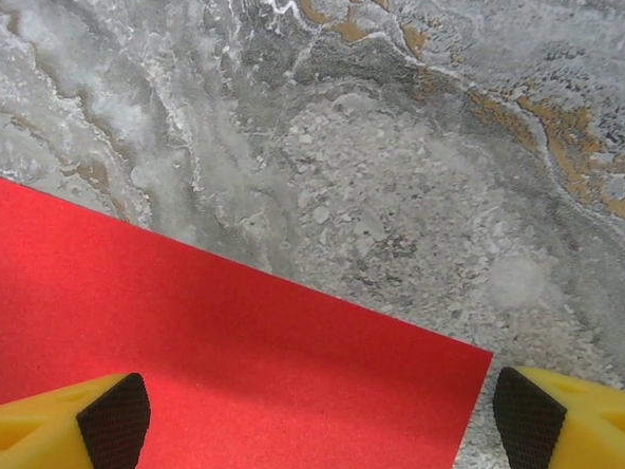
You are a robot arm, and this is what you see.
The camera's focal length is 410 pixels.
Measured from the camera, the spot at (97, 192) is 11.6 centimeters away.
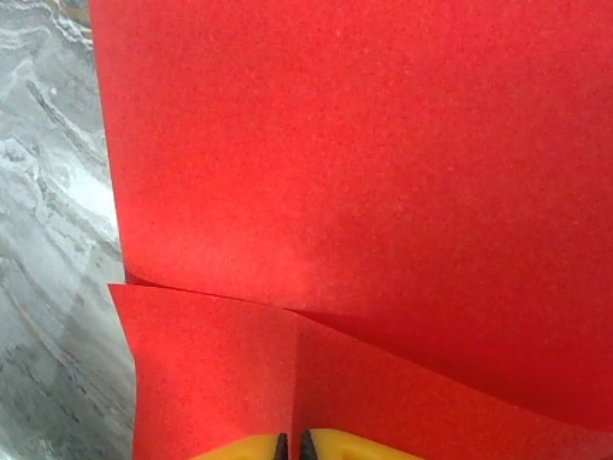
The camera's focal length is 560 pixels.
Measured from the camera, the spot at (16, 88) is 11.6 centimeters away.
